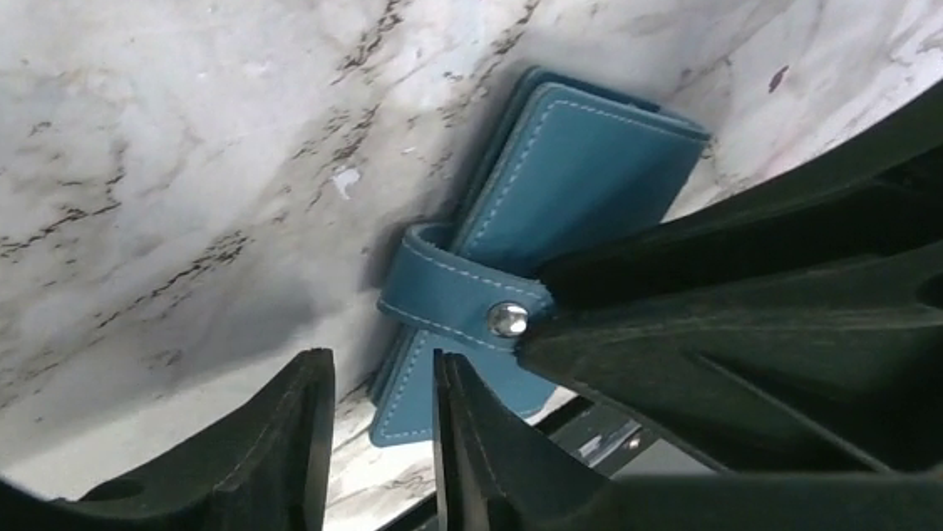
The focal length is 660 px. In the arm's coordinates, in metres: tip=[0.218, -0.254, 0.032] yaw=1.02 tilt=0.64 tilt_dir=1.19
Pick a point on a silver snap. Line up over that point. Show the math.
Silver snap: at (510, 317)
Going straight down, the gripper lands at: (336, 316)
Error right in the image ≈ 0.029 m
Error up in the image ≈ 0.007 m
Image right, in the arm's axes = (cos(yaw), sin(yaw)) = (cos(1.02), sin(1.02)) = (0.523, 0.852)
Image up, in the arm's axes = (-sin(yaw), cos(yaw)) = (-0.852, 0.523)
Move = error right · image right + error up · image up = 0.029 · (0.523, 0.852) + 0.007 · (-0.852, 0.523) = (0.009, 0.028) m
New position = tip + move = (0.218, -0.254) + (0.009, 0.028) = (0.227, -0.226) m
Length of the move = √(0.009² + 0.028²) = 0.029 m
Lined up already (within 0.02 m)? 0.029 ≥ 0.02, so no
